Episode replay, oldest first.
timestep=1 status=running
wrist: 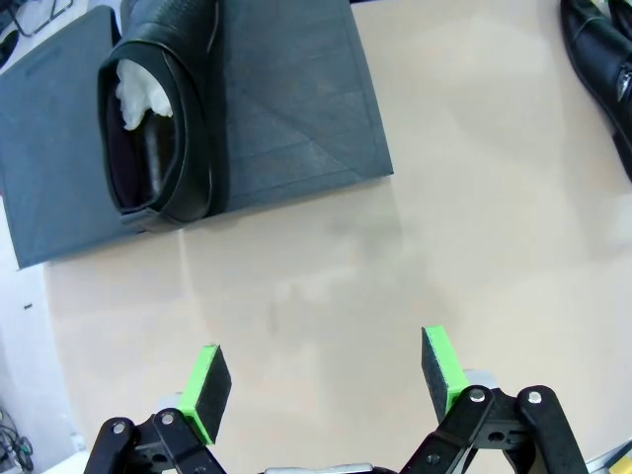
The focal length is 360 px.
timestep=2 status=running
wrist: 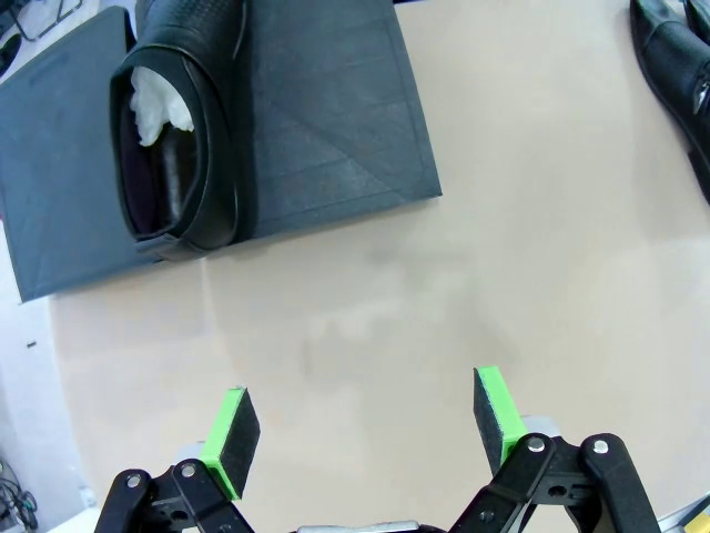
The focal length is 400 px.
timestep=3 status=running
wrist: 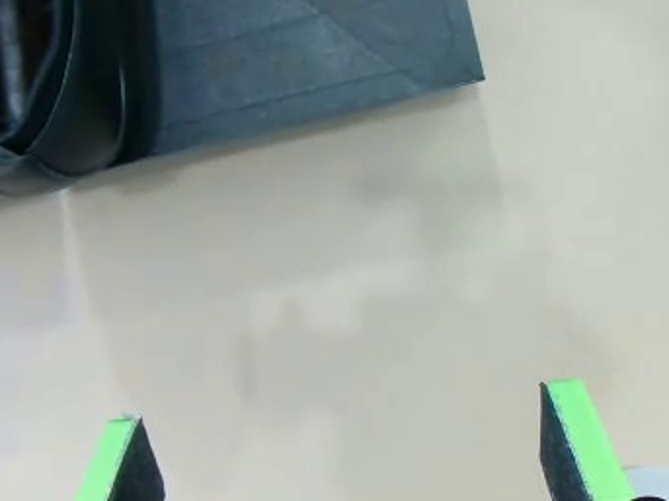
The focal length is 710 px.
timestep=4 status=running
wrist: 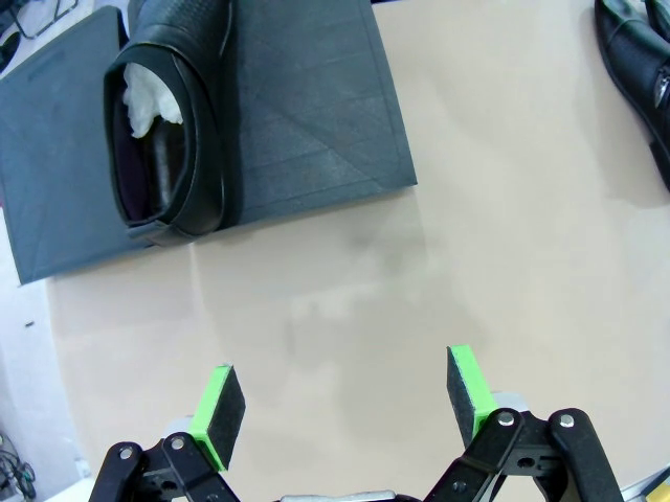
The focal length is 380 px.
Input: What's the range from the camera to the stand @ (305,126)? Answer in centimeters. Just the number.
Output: 28.0
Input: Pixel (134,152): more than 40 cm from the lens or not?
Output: No.
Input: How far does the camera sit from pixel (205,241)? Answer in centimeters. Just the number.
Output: 36.5
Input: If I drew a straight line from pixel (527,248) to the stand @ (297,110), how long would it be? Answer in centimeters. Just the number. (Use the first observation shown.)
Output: 25.8
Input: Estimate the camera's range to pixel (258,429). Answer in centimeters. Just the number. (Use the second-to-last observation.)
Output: 35.2
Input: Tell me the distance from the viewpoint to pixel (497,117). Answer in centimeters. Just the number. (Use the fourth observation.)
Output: 33.3
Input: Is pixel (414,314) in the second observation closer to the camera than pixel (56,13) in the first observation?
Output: Yes.
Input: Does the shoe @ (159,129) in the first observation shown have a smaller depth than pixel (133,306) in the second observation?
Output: Yes.
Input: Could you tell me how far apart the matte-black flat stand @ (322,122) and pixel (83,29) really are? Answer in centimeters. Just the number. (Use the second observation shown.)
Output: 26.8
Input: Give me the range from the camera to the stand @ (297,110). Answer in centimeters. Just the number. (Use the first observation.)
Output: 27.7
